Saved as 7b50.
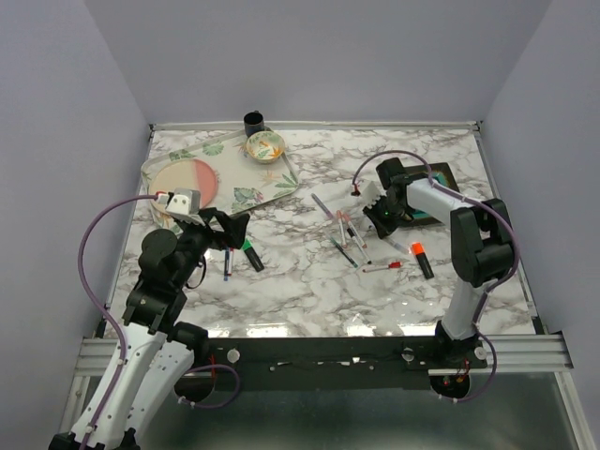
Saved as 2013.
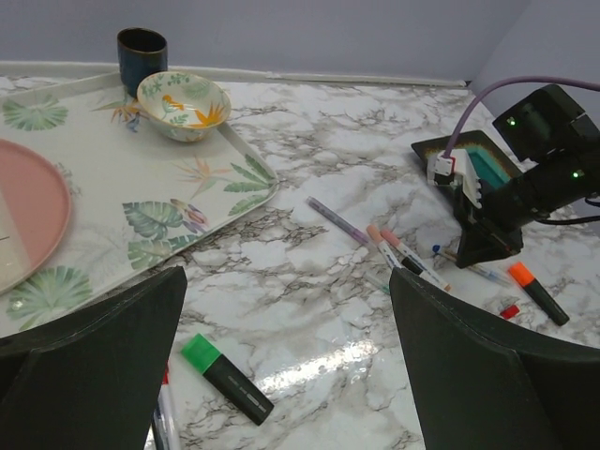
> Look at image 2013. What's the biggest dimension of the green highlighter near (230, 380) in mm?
104
